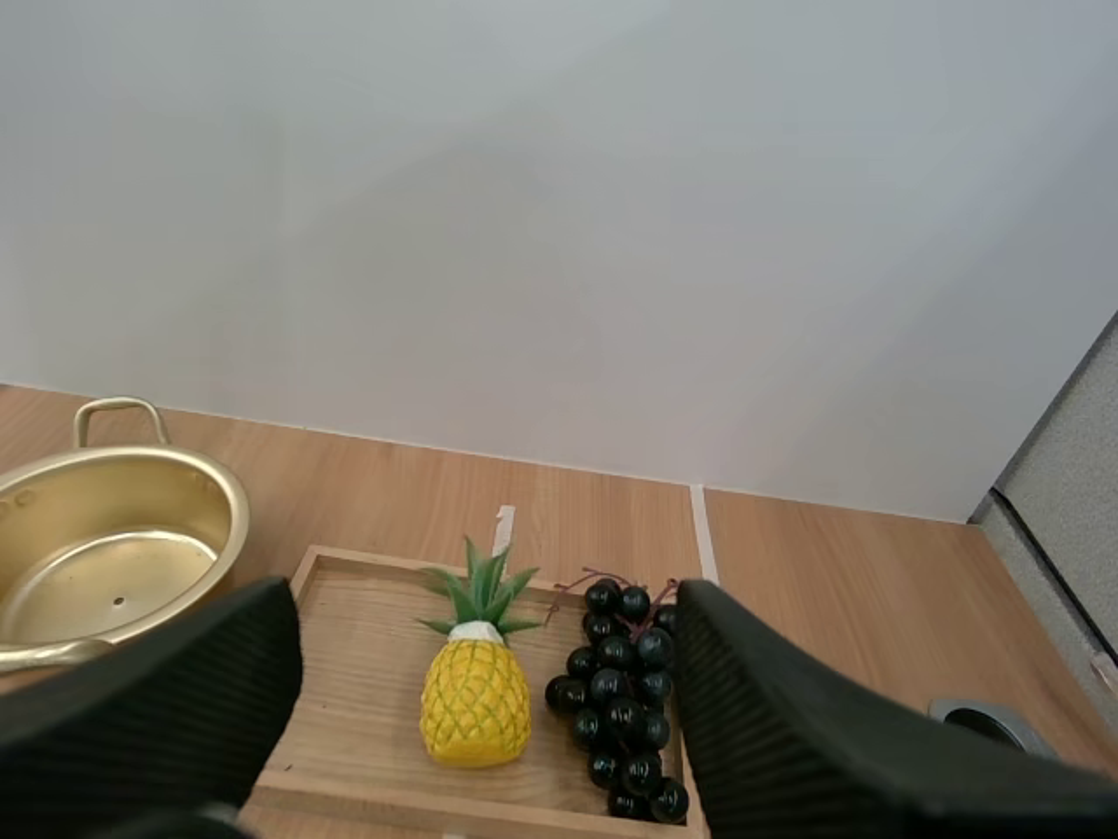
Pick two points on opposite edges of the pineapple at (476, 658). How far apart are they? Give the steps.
Actual size ≈ 11.5 cm
Opposite edges: (468, 765), (485, 556)
Size in pixels = sqrt((485 - 468)^2 + (765 - 556)^2) = 210 px
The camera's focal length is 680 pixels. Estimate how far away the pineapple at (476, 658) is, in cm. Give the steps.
Depth = focal length * actual size / size in pixels = 680 * 11.5 / 210 = 37.2 cm
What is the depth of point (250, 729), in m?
0.098
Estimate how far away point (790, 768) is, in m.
0.071
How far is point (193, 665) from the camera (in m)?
0.085
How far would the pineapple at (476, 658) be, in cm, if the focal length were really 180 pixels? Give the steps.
Depth = focal length * actual size / size in pixels = 180 * 11.5 / 210 = 9.9 cm
